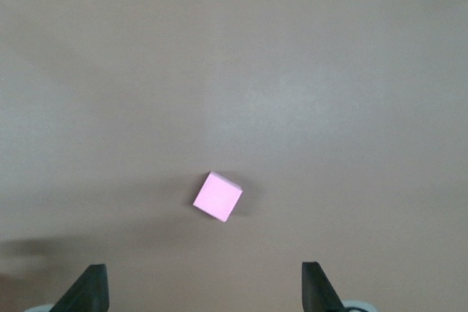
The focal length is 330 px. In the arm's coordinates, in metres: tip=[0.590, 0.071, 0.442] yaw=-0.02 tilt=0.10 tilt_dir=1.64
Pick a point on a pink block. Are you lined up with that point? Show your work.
Pink block: pixel (217, 195)
Where the gripper would land: (221, 179)
Gap right in the picture ≈ -0.007 m
Gap up in the picture ≈ -0.026 m
Picture right, in the arm's axes = (cos(yaw), sin(yaw)) = (cos(-0.02), sin(-0.02)) = (1.000, -0.020)
Picture up, in the arm's axes = (-sin(yaw), cos(yaw)) = (0.020, 1.000)
Move = gap right × picture right + gap up × picture up = -0.007 × (1.000, -0.020) + (-0.026) × (0.020, 1.000) = (-0.008, -0.026) m
Goal = tip + move = (0.590, 0.071) + (-0.008, -0.026) = (0.582, 0.045) m
Length of the move = √((-0.008)² + (-0.026)²) = 0.027 m
Lined up (within 0.02 m)? 0.027 ≥ 0.02, so no
